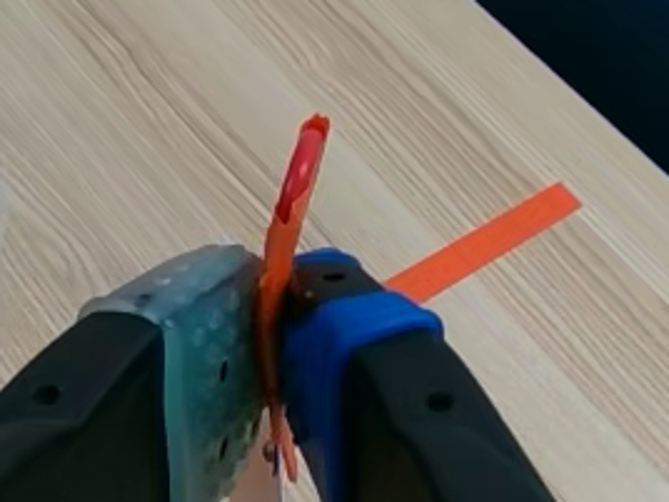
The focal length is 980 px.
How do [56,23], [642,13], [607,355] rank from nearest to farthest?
1. [607,355]
2. [56,23]
3. [642,13]

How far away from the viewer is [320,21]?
1.905 ft

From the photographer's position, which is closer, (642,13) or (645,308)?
(645,308)

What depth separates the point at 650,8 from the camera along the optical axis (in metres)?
0.584

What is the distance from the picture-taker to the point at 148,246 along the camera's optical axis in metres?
0.466

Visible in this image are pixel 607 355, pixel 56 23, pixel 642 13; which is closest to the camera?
pixel 607 355

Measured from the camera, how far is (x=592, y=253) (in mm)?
510

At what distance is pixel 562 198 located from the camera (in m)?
0.529

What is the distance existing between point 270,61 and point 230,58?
0.022m

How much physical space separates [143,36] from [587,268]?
0.897 ft

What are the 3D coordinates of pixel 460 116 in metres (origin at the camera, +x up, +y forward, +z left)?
(0.076, 0.554, -0.072)

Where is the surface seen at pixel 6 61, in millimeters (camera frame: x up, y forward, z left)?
(100, 520, 173)

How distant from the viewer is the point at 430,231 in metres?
0.501

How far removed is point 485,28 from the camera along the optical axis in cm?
60.2

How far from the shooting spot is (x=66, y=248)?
0.457m

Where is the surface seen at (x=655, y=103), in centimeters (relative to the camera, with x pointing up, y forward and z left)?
(8.9, 58.5, -19.4)

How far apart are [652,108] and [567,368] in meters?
0.204

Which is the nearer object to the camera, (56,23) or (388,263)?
(388,263)

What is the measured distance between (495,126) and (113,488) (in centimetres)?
48.4

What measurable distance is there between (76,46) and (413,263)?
219 millimetres

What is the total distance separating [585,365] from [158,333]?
1.294 feet

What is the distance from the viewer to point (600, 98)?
605mm
